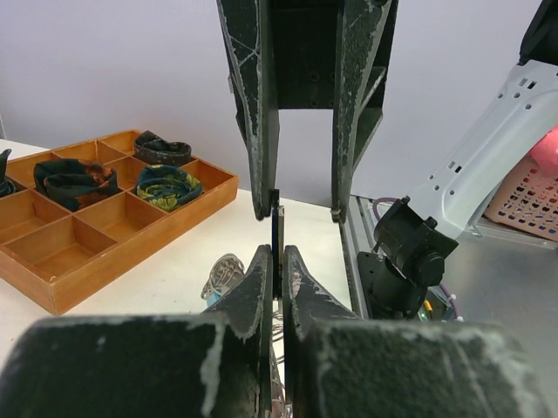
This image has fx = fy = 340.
1. Taking depth into account, what's the distance between point column 508, row 203 and point column 465, row 172 (cm)? Round it. Answer in a sentence.
The distance of point column 508, row 203 from point column 465, row 172 is about 48 centimetres.
2. Point column 508, row 203 is how far from the camera (cm)? Round it. Answer in a sentence.
Along the camera's viewing axis, point column 508, row 203 is 74 centimetres out.
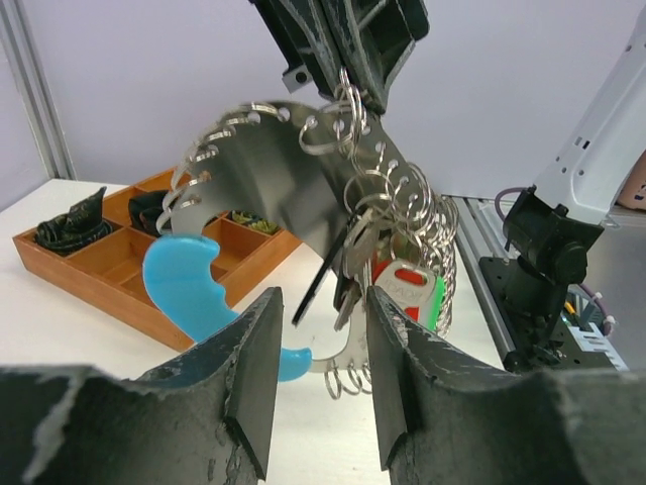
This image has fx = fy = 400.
3. Taking depth into account, what's the distance between point column 178, row 69 and point column 116, row 104 (cm)? Round it. Answer in a sentence.
The distance of point column 178, row 69 from point column 116, row 104 is about 14 centimetres.
4. Point column 109, row 39 is how far from the camera (cm)? Round it. Answer in a sentence.
Along the camera's viewing axis, point column 109, row 39 is 63 centimetres out.
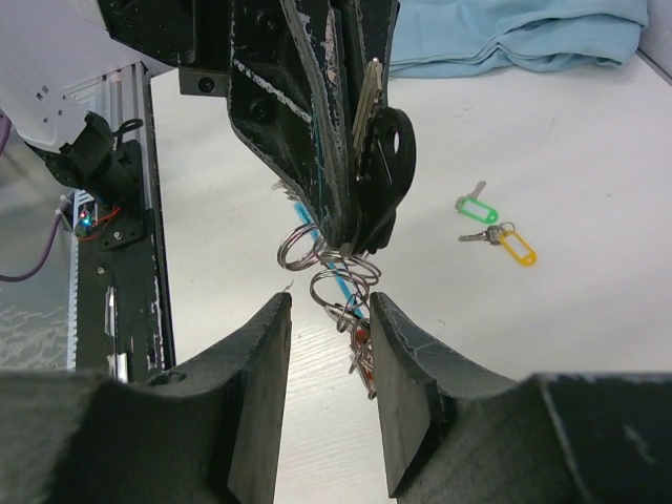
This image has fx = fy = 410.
5. Taking depth into account, what's the distance between point column 117, row 175 and point column 7, row 167 (cm)? Round it. Answer in a sentence.
The distance of point column 117, row 175 from point column 7, row 167 is about 29 centimetres.
6. Point column 635, row 212 is how far from the camera (cm)? Round it. Answer in a sentence.
Along the camera's viewing axis, point column 635, row 212 is 46 centimetres out.
